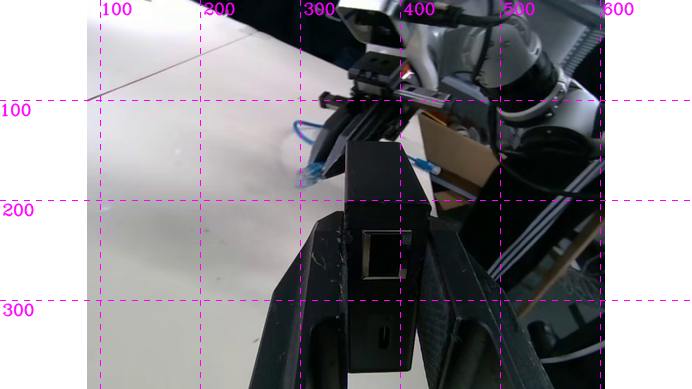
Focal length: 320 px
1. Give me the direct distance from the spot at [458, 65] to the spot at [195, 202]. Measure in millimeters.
241 millimetres.
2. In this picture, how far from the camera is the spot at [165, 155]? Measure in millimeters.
277 millimetres.
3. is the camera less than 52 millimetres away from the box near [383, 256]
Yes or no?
No.
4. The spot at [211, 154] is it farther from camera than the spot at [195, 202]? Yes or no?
Yes.
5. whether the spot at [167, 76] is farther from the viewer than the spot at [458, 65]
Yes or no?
Yes.
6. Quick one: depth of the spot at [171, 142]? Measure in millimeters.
293 millimetres.
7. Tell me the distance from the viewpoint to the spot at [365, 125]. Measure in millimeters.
225 millimetres.
